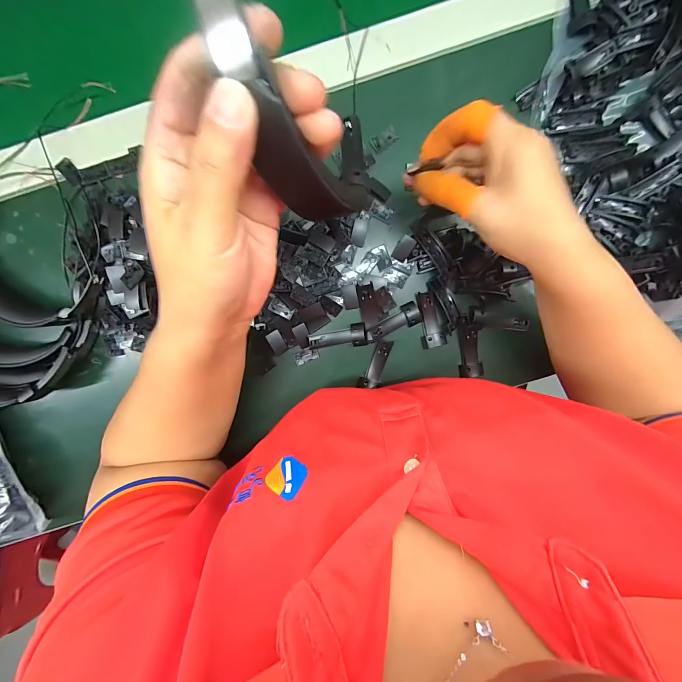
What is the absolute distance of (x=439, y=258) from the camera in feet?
1.059

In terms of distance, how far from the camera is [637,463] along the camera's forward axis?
0.596ft

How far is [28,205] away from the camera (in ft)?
1.081

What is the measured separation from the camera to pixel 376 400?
0.247 metres

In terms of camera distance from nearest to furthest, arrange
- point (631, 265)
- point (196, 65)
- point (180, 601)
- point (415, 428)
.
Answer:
point (196, 65) → point (180, 601) → point (415, 428) → point (631, 265)

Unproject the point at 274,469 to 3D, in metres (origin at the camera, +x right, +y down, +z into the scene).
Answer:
(-0.043, 0.084, 0.210)

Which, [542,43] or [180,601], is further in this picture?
[542,43]

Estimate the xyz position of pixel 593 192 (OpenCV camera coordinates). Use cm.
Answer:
(25.4, -14.9, 32.5)

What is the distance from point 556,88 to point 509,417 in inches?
12.36

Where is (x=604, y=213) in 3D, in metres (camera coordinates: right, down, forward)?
(0.272, -0.132, 0.333)

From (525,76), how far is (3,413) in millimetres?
633

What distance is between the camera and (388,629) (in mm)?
144

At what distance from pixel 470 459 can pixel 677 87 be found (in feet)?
1.405

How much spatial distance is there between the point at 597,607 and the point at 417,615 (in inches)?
2.91

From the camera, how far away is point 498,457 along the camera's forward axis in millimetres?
200

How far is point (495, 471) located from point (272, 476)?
5.46 inches

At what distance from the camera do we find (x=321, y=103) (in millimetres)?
132

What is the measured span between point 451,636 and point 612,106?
47.6 centimetres

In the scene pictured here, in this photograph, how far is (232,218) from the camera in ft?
0.469

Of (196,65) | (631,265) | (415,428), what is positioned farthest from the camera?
(631,265)

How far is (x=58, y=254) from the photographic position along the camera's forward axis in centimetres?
33.7

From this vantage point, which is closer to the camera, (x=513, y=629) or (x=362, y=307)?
(x=513, y=629)

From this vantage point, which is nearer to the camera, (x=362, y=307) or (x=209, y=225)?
(x=209, y=225)
